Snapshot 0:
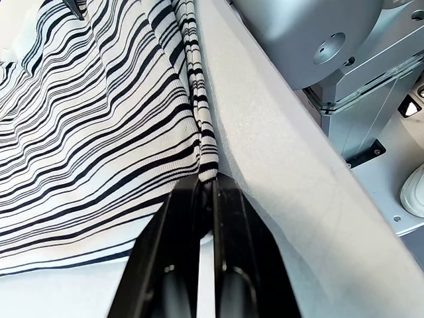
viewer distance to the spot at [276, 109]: 0.100 meters
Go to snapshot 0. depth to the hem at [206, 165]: 0.091 meters
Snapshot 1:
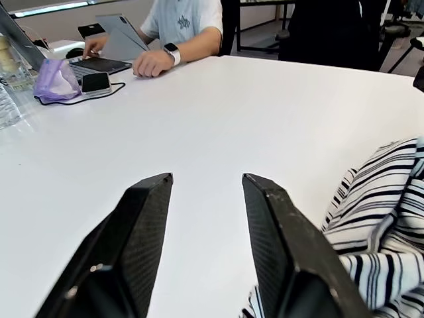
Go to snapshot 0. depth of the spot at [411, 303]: 0.072 meters
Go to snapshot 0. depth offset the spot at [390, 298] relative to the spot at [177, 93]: -0.044 meters
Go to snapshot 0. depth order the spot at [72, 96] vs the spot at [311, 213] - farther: the spot at [72, 96]
